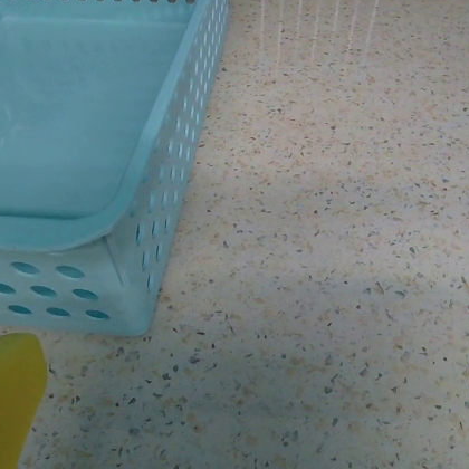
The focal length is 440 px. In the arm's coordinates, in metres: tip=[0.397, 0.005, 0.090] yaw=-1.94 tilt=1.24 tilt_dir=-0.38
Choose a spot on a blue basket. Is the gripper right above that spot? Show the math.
Blue basket: pixel (39, 134)
Going straight down, the gripper lands at: (250, 456)
Offset right in the image ~ -0.132 m
Offset up in the image ~ 0.169 m
Image right, in the arm's axes = (cos(yaw), sin(yaw)) = (cos(-1.94), sin(-1.94)) = (-0.361, -0.933)
Image up, in the arm's axes = (-sin(yaw), cos(yaw)) = (0.933, -0.361)
Move = offset right * image right + offset up * image up = -0.132 * (-0.361, -0.933) + 0.169 * (0.933, -0.361) = (0.205, 0.062) m
New position = tip + move = (0.397, 0.005) + (0.205, 0.062) = (0.602, 0.067) m
Distance to move = sqrt(0.205**2 + 0.062**2) = 0.214 m
Lined up (within 0.02 m)? 0.214 >= 0.02, so no
